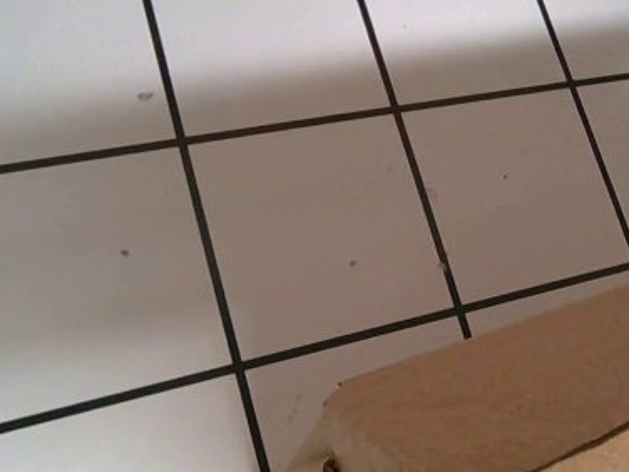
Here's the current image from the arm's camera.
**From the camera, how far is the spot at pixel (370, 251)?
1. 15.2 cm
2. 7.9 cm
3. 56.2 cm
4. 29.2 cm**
4

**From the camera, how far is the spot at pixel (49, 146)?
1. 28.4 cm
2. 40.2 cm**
1

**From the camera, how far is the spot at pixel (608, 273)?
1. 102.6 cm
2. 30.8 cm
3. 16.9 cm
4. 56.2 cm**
2

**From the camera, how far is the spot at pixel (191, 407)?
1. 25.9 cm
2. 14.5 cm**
1

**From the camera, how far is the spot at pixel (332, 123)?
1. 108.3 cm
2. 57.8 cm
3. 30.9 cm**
3

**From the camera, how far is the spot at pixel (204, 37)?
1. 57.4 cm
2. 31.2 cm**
2

